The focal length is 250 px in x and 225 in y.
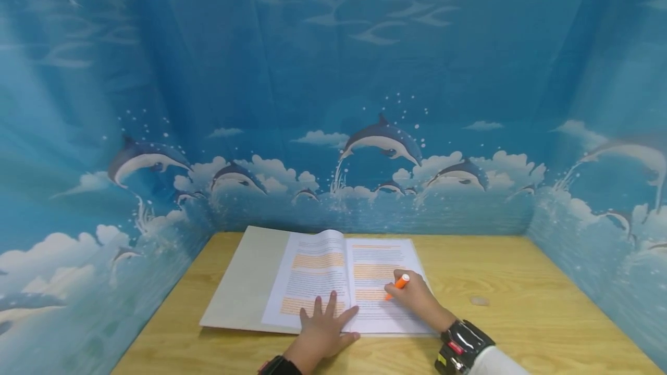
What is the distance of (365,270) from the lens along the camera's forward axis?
655 millimetres

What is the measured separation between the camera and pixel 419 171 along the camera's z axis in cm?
62.2

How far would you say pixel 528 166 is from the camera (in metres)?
0.608

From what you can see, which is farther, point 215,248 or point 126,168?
point 215,248

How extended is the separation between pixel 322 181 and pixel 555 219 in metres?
0.630

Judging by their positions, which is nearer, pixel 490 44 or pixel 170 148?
pixel 490 44

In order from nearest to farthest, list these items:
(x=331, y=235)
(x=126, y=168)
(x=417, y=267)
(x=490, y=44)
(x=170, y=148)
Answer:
(x=490, y=44), (x=126, y=168), (x=170, y=148), (x=417, y=267), (x=331, y=235)

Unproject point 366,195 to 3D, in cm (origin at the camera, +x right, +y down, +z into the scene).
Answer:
(8.7, 2.4, 68.2)

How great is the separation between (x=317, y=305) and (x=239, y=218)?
0.379 metres

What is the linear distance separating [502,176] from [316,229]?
1.762 ft

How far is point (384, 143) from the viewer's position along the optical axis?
578 millimetres

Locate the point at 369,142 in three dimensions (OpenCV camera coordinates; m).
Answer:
(0.080, -0.116, 0.576)

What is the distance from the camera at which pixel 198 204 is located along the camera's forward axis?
720mm

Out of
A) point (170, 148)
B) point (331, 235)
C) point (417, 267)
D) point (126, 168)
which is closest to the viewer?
point (126, 168)

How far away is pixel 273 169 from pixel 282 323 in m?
0.392

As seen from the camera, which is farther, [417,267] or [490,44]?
[417,267]

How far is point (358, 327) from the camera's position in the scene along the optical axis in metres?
0.517

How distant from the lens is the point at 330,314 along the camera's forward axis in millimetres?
531

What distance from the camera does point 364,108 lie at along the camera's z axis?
0.527 metres

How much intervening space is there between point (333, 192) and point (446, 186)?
0.301 meters

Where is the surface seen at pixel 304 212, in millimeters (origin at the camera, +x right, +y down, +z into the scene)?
(-88, 81, 731)

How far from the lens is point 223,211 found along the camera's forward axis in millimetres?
749

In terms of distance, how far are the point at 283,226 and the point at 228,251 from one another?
7.31 inches
